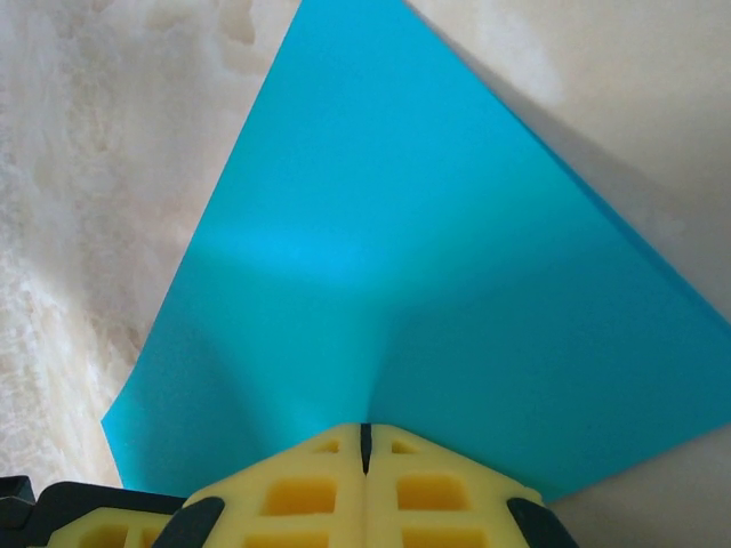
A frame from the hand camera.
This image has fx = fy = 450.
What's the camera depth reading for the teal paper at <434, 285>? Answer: 7.9 cm
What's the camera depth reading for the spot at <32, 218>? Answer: 22.2 cm
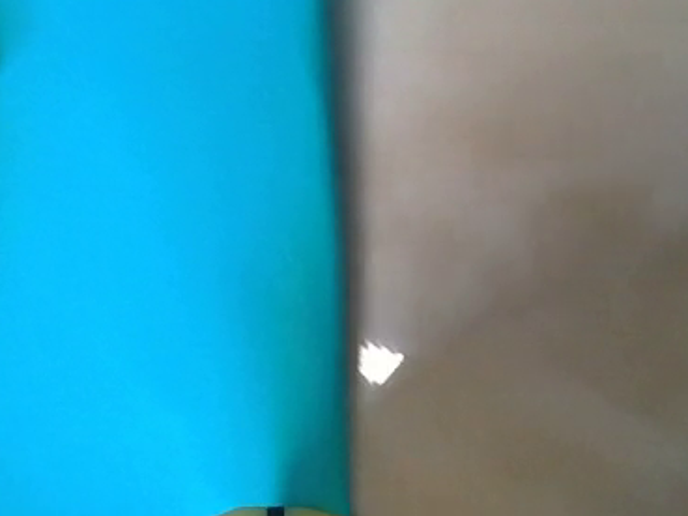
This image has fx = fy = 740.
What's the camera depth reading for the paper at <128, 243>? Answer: 9.9 cm
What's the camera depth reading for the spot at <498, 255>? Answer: 6.9 cm
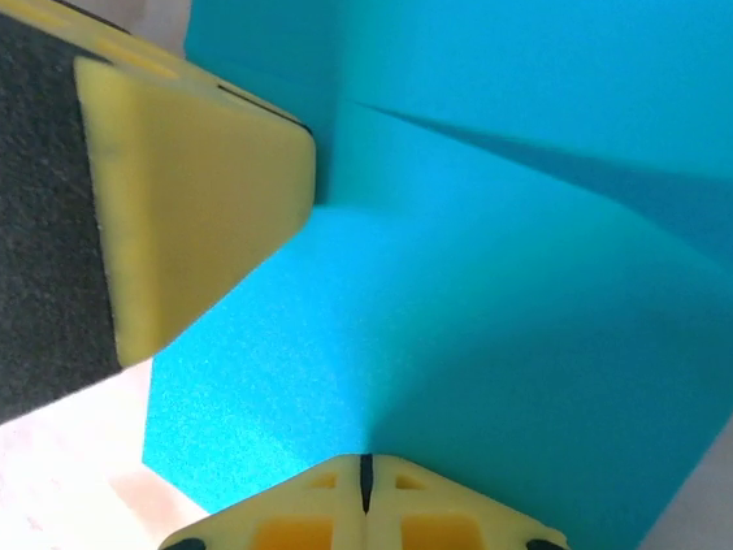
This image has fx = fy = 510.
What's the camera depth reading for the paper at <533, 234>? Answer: 7.2 cm
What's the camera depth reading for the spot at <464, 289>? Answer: 7.8 cm
